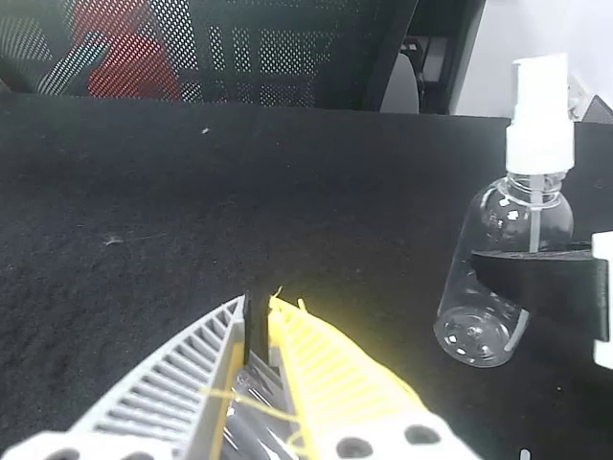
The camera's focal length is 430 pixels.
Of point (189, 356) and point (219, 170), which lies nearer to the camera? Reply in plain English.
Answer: Point (189, 356).
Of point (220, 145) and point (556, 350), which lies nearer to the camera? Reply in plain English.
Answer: Point (556, 350).
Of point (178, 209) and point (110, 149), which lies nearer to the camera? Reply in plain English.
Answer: Point (178, 209).
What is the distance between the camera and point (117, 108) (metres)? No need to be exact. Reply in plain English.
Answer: Roughly 0.44 m.
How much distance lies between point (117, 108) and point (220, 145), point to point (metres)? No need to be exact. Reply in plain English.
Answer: Close to 0.13 m.
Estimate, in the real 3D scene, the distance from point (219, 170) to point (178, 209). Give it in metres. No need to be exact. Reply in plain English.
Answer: Straight line: 0.06 m.
